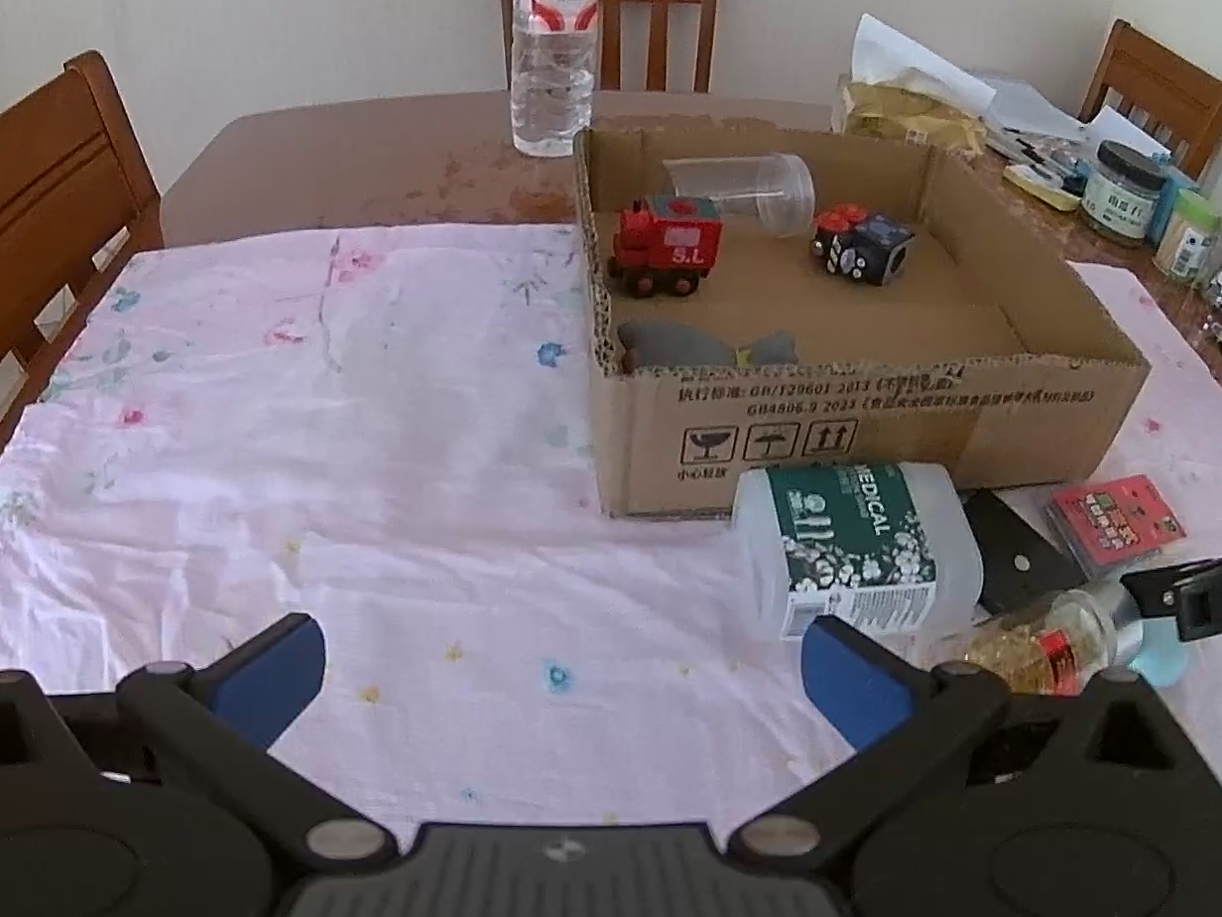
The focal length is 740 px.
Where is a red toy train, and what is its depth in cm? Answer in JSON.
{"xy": [668, 238], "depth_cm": 35.4}
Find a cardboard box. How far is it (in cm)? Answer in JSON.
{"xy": [987, 364], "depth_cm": 24.3}
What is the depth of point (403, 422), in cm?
32.9
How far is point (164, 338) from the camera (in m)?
0.38
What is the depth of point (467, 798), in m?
0.21
